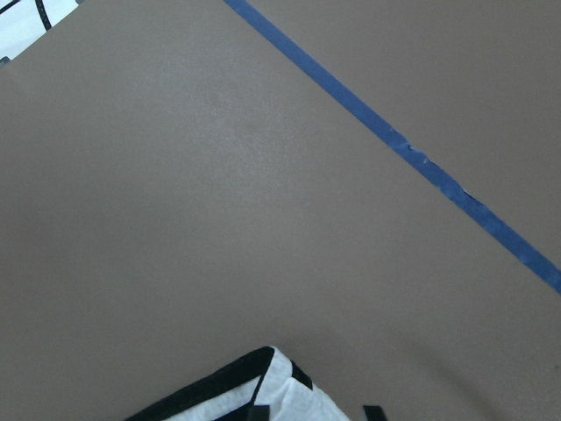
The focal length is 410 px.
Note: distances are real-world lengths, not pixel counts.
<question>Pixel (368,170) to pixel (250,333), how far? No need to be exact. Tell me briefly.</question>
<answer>Around 110 mm.</answer>
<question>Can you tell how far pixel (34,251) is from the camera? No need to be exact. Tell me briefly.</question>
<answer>232 mm from the camera.</answer>
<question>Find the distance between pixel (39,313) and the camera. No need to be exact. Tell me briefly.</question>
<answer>Estimated at 221 mm.</answer>
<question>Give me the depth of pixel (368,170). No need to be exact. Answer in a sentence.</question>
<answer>I'd say 229 mm.</answer>
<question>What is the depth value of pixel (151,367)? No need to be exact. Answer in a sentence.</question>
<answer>I'd estimate 208 mm.</answer>
